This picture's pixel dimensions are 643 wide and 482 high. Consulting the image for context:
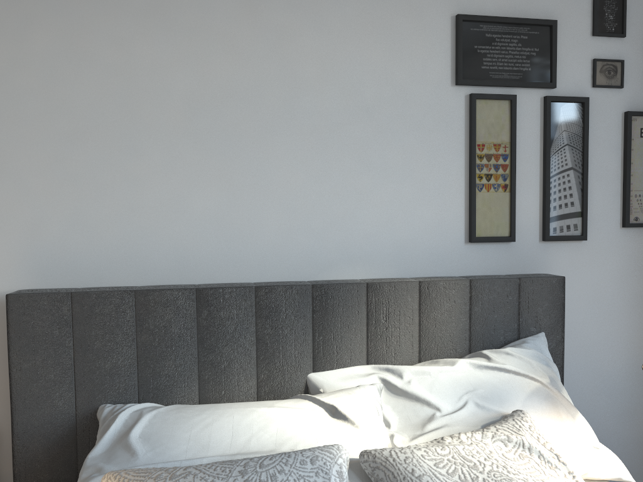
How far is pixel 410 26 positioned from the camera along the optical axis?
184cm

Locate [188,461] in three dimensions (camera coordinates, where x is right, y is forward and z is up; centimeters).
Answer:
(-31, 128, -48)

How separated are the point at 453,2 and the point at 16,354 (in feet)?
5.65

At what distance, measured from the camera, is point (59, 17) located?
164 centimetres

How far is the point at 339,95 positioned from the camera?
181cm

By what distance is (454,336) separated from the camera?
1743 mm

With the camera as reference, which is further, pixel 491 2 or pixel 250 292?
pixel 491 2

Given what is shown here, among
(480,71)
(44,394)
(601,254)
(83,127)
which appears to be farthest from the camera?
(601,254)

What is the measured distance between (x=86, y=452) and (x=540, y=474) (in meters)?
1.19

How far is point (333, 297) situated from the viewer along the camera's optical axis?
1.67 metres

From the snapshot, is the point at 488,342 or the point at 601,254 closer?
the point at 488,342

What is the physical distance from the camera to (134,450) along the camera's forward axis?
1.34 m

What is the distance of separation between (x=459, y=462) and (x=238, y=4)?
57.0 inches

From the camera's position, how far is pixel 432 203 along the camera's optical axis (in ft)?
6.18

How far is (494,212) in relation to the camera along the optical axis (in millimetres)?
1913

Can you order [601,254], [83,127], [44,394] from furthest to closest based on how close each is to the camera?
[601,254], [83,127], [44,394]

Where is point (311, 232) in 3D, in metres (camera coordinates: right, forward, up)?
(-0.03, 1.81, 0.06)

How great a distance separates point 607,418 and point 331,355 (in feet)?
3.71

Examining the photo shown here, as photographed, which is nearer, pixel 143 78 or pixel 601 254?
pixel 143 78

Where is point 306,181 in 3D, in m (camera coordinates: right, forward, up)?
(-0.05, 1.80, 0.22)

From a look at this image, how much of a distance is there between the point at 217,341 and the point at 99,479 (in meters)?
0.49

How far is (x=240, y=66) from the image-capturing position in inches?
68.6

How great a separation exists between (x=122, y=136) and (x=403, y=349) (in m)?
1.08
